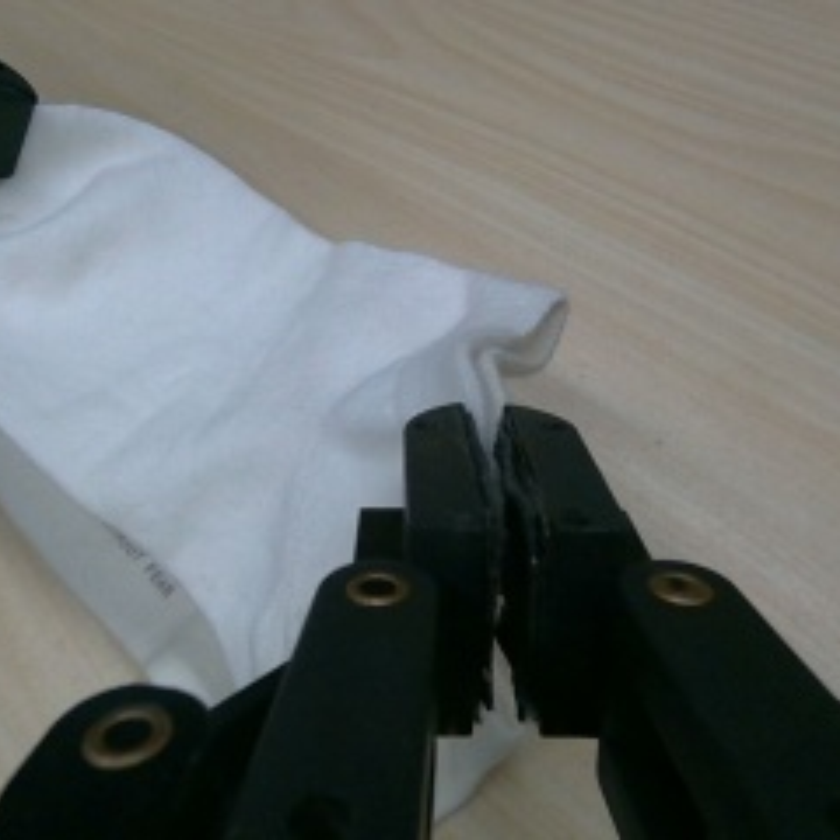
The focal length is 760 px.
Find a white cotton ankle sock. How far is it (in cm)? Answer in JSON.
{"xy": [197, 358], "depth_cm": 16.7}
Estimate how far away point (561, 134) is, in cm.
23.7
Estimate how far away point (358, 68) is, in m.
0.271
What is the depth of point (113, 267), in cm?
17.9
